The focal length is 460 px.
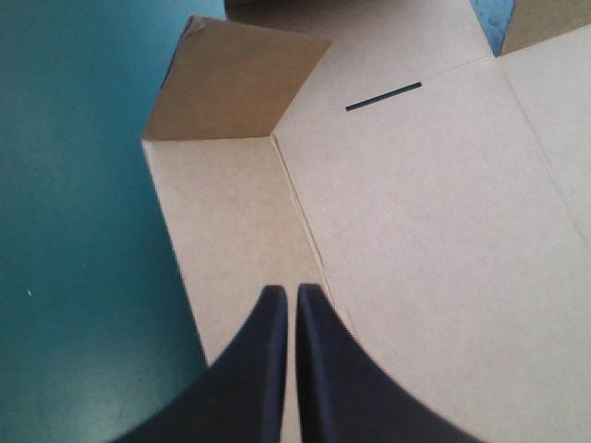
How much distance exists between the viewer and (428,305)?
31.5 centimetres

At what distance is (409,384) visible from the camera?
30.3cm

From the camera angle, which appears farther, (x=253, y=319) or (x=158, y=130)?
(x=158, y=130)

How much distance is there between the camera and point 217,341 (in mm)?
248

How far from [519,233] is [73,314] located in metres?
0.316

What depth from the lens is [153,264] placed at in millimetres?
325

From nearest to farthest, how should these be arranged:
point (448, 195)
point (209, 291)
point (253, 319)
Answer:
1. point (253, 319)
2. point (209, 291)
3. point (448, 195)

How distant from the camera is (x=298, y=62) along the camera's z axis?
0.953ft

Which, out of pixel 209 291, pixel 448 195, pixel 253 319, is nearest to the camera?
pixel 253 319

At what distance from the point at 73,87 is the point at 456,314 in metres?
0.331

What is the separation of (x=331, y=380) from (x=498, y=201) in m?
0.294

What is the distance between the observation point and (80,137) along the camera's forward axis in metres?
0.350

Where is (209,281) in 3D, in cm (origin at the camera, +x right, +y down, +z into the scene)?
(-4.7, 4.7, 26.2)

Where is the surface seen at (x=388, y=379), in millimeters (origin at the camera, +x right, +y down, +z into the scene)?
(16, 30, 76)

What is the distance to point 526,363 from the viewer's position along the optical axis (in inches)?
12.01

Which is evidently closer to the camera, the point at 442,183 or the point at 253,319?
the point at 253,319

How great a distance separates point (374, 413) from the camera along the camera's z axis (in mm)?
65

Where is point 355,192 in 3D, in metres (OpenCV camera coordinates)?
(0.047, -0.005, 0.334)

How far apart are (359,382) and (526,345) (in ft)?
0.931

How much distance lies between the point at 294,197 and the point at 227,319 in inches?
4.39

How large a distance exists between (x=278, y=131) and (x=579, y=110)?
0.225 m

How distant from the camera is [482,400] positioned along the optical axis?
30.0 centimetres
